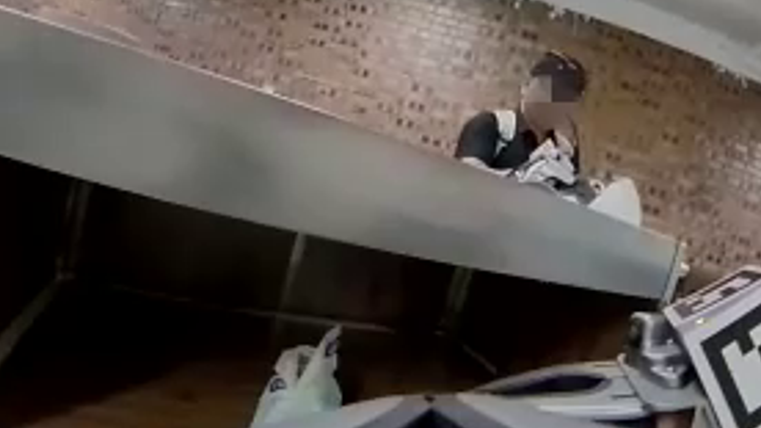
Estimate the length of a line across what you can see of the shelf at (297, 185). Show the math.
Physical size ~ 7.6 cm
Endpoints: (284, 229), (319, 113)
Apparent size = sqrt((319 - 284)**2 + (229 - 113)**2) = 121 px
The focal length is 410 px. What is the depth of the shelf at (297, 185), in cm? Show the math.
Distance from the camera = focal length * physical size / apparent size = 410 * 7.6 / 121 = 25.8 cm
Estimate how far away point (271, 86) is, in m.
2.574
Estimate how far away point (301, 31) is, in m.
2.576
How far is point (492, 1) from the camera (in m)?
2.521
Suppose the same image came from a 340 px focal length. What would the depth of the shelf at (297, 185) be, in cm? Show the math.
Distance from the camera = focal length * physical size / apparent size = 340 * 7.6 / 121 = 21.4 cm
